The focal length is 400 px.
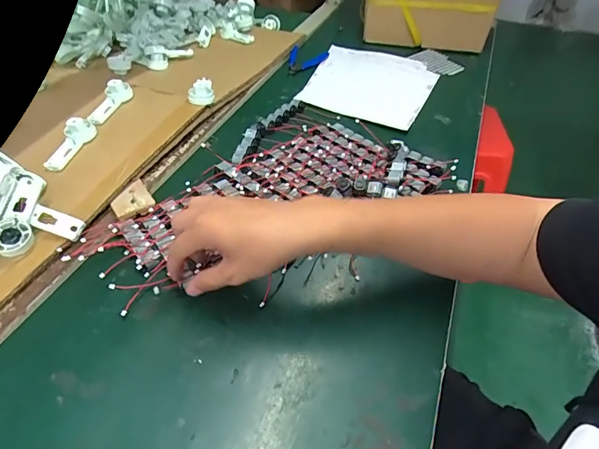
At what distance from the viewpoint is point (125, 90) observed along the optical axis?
24.66 inches

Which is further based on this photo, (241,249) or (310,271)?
(310,271)

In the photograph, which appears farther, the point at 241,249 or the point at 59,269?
the point at 59,269

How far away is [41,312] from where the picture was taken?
40.4cm

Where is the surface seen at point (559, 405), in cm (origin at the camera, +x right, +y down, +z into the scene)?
(75.6, 52.7, 117.4)

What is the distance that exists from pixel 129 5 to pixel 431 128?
2.092ft

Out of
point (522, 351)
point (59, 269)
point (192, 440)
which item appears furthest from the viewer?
point (522, 351)

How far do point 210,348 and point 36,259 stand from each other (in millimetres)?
218

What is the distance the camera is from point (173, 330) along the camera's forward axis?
0.402 meters

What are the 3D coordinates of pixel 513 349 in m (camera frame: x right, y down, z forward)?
(0.628, 0.366, 1.188)

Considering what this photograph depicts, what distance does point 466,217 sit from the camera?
14.74 inches

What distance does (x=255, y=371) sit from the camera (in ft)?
1.243

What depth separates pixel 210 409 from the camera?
1.161ft

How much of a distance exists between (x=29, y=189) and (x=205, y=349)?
273mm

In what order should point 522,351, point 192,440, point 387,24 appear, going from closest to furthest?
point 192,440, point 387,24, point 522,351

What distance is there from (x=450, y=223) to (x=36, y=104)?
654 millimetres

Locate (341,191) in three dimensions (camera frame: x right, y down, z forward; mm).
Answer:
(52, -42, 507)

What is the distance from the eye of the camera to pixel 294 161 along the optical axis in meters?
0.574

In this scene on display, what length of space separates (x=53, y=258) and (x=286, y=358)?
0.277 m

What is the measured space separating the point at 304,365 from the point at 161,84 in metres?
0.503

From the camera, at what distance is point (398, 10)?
0.814 metres

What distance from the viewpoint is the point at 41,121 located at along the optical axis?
0.643 m

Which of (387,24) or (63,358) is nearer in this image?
(63,358)
